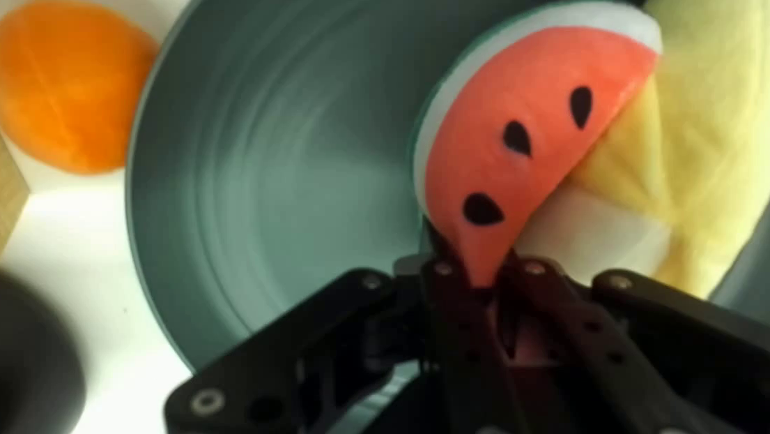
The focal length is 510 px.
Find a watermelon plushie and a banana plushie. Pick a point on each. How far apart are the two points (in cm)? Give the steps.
Watermelon plushie: at (526, 116), depth ≈ 13.7 cm
Banana plushie: at (727, 93), depth ≈ 14.5 cm
Gap across the image ≈ 5.9 cm
Depth gap = 14.5 − 13.7 = 0.8 cm
Distance = √(gap across the image² + depth gap²) = √(5.9² + 0.8²) = 6.0 cm
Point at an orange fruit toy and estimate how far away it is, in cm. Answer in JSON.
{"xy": [70, 84], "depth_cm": 15.6}
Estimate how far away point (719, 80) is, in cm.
14.5
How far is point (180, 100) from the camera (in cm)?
17.4
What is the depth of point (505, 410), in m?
0.074
